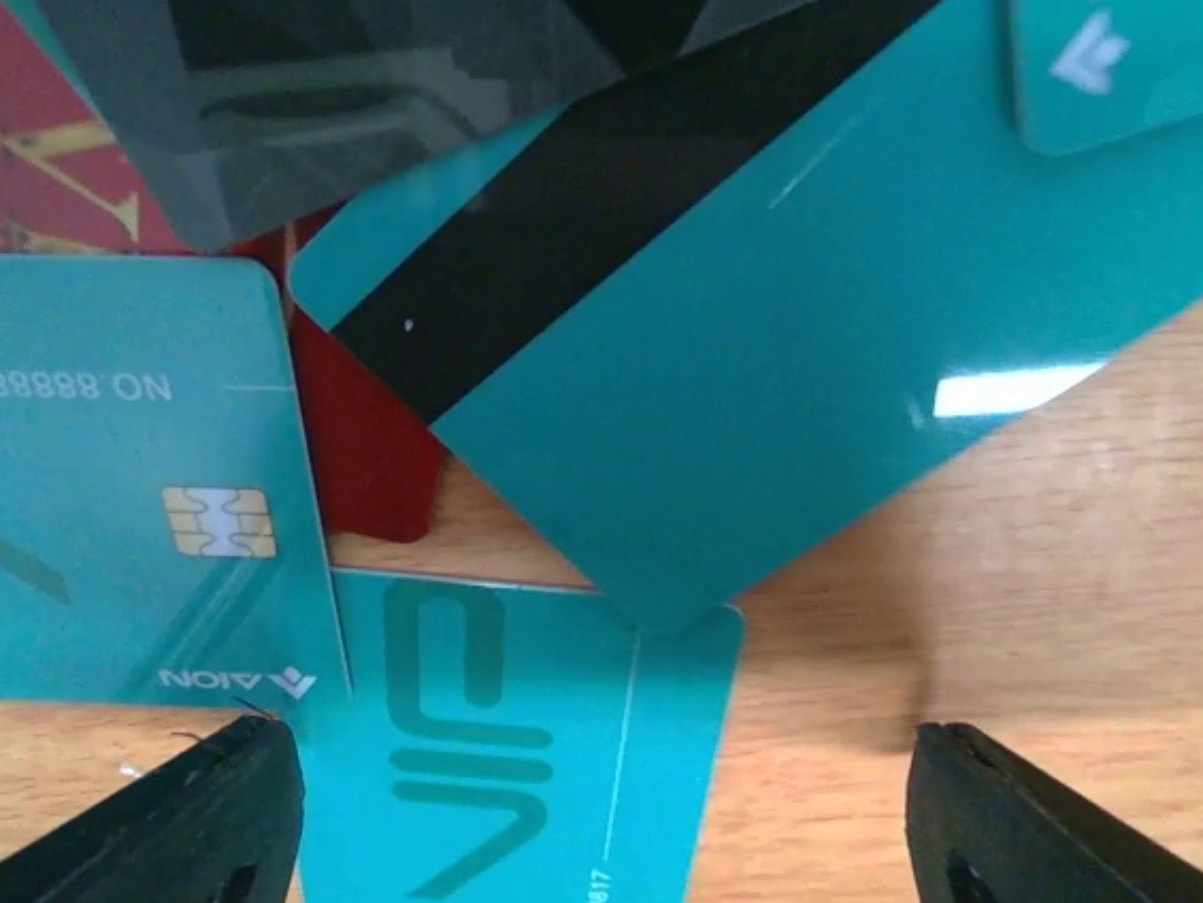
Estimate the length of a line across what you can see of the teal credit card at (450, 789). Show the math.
Real size ~ 5.1 cm
Edge pixels: (307, 777), (701, 812)
Size in pixels = sqrt((701 - 307)**2 + (812 - 777)**2) = 396 px
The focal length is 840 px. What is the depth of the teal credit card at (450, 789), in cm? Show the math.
Depth = focal length * real size / size in pixels = 840 * 5.1 / 396 = 10.8 cm
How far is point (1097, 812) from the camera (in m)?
0.071
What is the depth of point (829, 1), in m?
0.061
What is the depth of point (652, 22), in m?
0.062
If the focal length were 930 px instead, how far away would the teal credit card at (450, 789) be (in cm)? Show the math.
Depth = focal length * real size / size in pixels = 930 * 5.1 / 396 = 12.0 cm
